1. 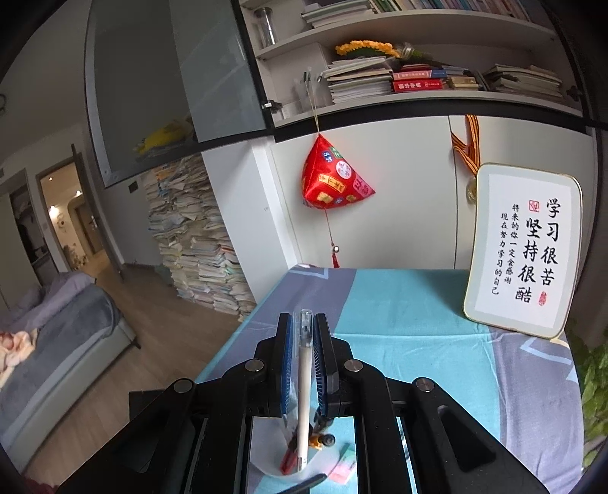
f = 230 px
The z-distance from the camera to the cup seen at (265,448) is 20.7 cm.
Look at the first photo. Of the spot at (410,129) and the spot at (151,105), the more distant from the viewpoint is the spot at (410,129).
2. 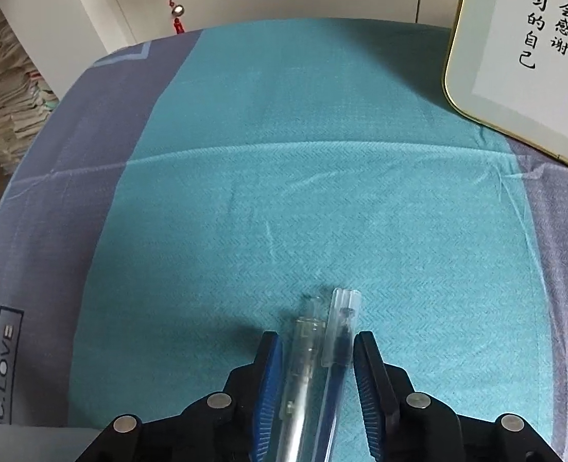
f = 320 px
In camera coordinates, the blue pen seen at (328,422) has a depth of 11.0 cm.
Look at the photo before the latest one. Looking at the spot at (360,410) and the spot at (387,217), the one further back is the spot at (387,217).
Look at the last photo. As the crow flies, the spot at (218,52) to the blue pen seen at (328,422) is 28.6 cm.
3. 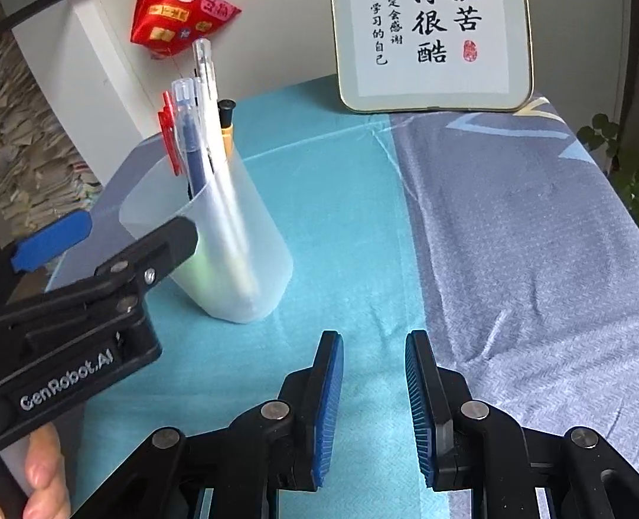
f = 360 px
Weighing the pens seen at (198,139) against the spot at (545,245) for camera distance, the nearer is the pens seen at (198,139).
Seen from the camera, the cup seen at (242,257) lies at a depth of 19.5 cm.
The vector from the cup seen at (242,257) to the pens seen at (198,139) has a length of 6.9 cm.
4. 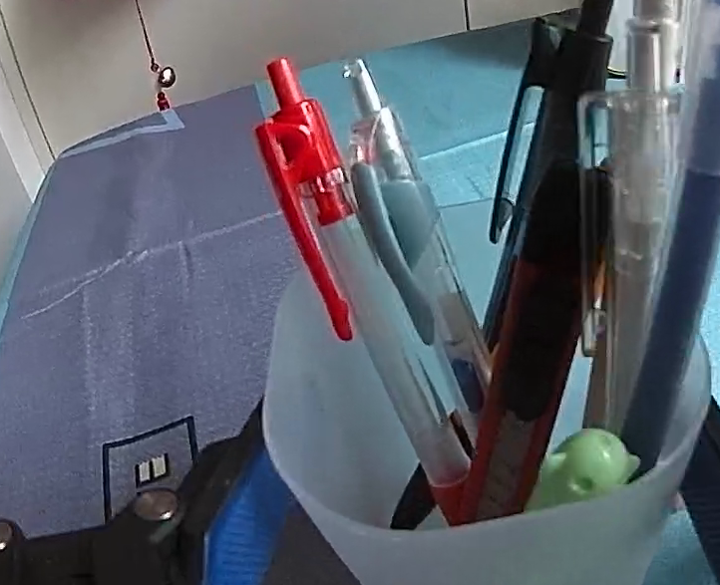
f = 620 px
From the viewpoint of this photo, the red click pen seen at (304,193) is 9.3 cm away.
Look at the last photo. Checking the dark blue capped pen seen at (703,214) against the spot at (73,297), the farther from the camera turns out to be the spot at (73,297).
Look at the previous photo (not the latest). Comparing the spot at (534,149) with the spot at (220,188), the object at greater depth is the spot at (534,149).
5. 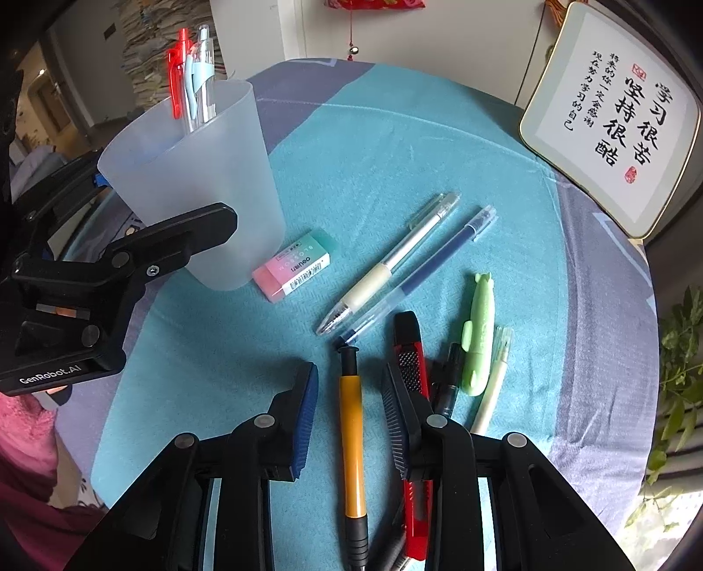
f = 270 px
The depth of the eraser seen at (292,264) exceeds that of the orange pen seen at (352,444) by 3.3 cm.
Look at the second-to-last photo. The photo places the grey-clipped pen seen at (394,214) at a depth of 9.2 cm.
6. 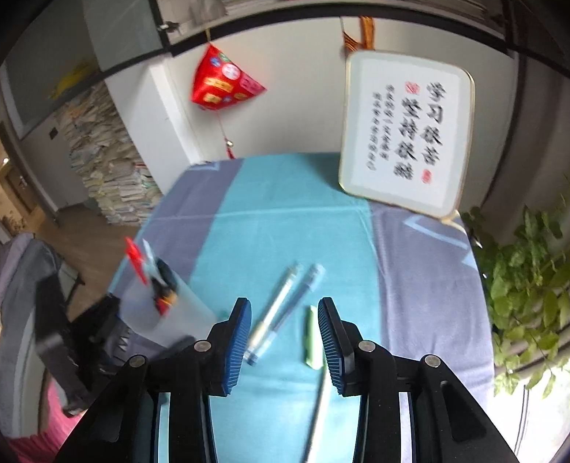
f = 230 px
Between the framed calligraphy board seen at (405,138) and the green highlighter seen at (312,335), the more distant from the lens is the framed calligraphy board.
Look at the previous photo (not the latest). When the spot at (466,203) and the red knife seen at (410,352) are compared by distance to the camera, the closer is the red knife seen at (410,352).
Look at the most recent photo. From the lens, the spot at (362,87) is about 27.2 cm away.
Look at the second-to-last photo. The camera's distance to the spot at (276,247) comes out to 14.7 cm.
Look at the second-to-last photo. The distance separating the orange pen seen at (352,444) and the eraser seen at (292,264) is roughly 9.4 cm.
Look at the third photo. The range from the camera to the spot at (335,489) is 14.6 cm.
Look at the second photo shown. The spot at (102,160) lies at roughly 20.6 cm from the camera.
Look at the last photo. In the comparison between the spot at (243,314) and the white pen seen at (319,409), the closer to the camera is the spot at (243,314).
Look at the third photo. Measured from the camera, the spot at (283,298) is 23.1 cm away.
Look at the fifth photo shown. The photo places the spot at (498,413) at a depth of 11.6 cm.
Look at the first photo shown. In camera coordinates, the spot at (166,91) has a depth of 36.5 cm.
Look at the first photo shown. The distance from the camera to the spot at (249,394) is 6.9 cm.
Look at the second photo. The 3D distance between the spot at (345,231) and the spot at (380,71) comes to 13.6 cm.
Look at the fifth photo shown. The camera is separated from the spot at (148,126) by 8.4 cm.
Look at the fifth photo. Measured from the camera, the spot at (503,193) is 17.8 cm away.
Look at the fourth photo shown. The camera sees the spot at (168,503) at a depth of 8.5 cm.
